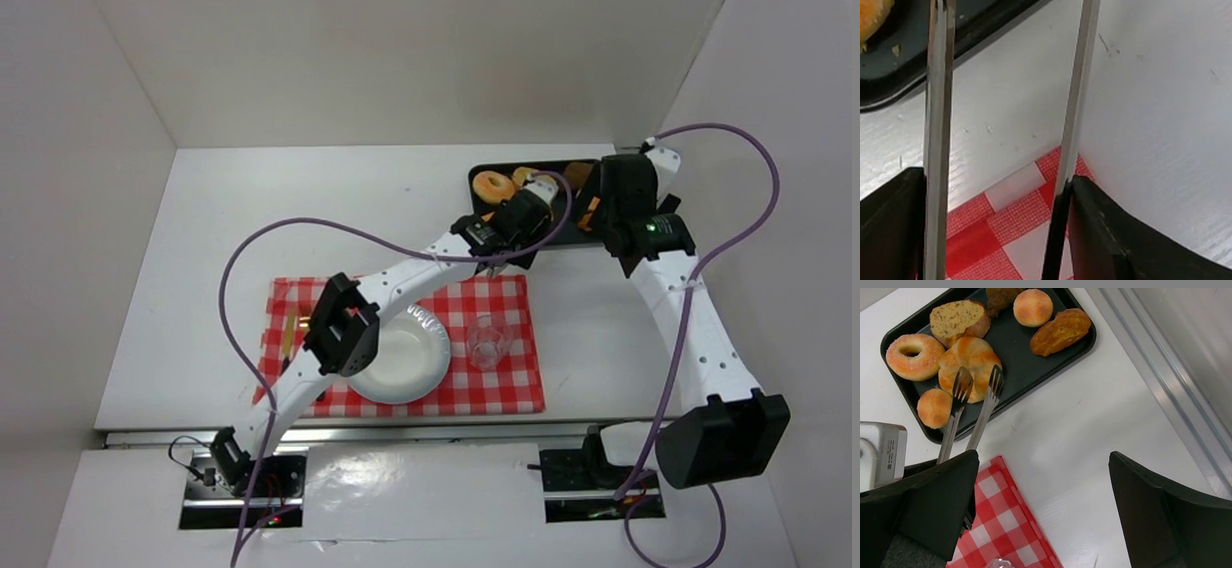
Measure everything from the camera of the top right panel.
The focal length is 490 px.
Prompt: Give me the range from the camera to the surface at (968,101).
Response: 0.236 metres

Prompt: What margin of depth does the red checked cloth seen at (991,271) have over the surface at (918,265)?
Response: 0.089 metres

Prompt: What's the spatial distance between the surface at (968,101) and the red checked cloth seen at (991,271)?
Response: 0.082 metres

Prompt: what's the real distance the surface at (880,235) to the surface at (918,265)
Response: 0.042 metres

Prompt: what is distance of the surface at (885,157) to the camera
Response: 0.235 metres

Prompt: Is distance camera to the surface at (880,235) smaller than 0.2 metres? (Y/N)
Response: Y

